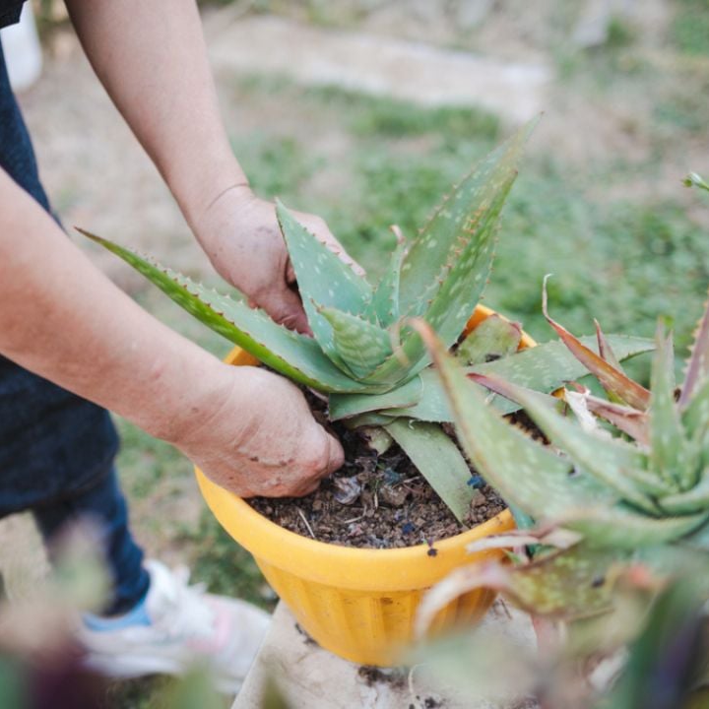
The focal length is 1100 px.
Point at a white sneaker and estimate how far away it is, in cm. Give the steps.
Position in the image: (181, 633)
Edge pixels: (80, 638), (267, 628)
Size in the image = sqrt((267 - 80)**2 + (638 - 628)**2) = 187 px
True size ~ 18.2 cm
Distance = focal length * true size / size in the image = 1100 * 18.2 / 187 = 107.1 cm
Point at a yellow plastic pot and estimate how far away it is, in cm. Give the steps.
Position in the image: (356, 578)
Edge pixels: (208, 505), (487, 609)
Size in the image = sqrt((487 - 208)**2 + (609 - 505)**2) = 298 px
True size ~ 19.2 cm
Distance = focal length * true size / size in the image = 1100 * 19.2 / 298 = 70.9 cm
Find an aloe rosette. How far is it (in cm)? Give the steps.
Position in the image: (379, 336)
Edge pixels: (82, 229), (651, 346)
Size in the image = sqrt((651 - 82)**2 + (346 - 229)**2) = 581 px
True size ~ 38.7 cm
Distance = focal length * true size / size in the image = 1100 * 38.7 / 581 = 73.3 cm
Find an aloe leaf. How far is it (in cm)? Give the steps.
Position in the image: (242, 326)
Edge pixels: (79, 229), (371, 389)
Size in the image = sqrt((371 - 79)**2 + (389 - 229)**2) = 333 px
True size ~ 22.0 cm
Distance = focal length * true size / size in the image = 1100 * 22.0 / 333 = 72.7 cm
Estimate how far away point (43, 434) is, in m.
0.92
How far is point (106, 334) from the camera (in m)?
0.59
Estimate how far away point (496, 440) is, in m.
0.56
